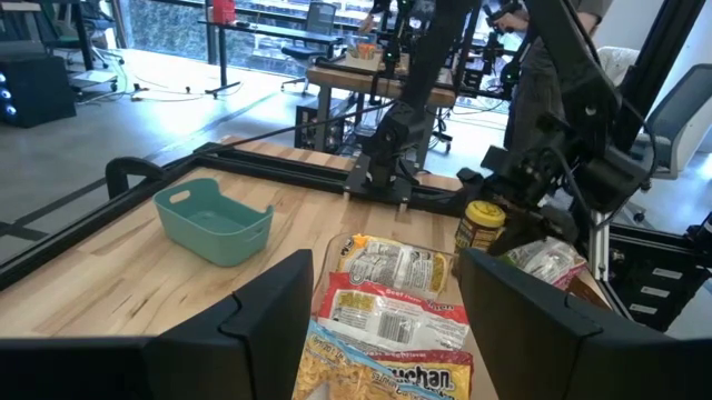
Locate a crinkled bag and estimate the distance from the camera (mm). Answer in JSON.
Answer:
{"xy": [547, 262], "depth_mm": 501}

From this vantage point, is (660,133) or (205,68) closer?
(660,133)

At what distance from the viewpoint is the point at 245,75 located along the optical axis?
4.659m

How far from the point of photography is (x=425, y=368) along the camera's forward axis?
280mm

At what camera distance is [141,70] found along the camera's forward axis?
4366mm

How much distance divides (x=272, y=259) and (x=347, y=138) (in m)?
2.474

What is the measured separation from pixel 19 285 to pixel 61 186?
7.467 feet

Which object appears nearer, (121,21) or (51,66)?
(51,66)

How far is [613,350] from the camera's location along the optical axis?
5.2 centimetres

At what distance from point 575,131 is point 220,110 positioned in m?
3.870

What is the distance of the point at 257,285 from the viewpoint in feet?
0.257

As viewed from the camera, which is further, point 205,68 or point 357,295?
point 205,68

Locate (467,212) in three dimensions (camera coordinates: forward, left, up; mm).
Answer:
(507, -154, -13)

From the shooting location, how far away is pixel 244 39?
176.23 inches

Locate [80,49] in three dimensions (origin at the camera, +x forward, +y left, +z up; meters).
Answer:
(3.807, 2.967, 1.648)

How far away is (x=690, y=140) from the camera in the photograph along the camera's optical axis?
2268mm

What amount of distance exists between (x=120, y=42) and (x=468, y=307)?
6.079 m

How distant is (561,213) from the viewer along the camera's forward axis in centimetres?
42.3
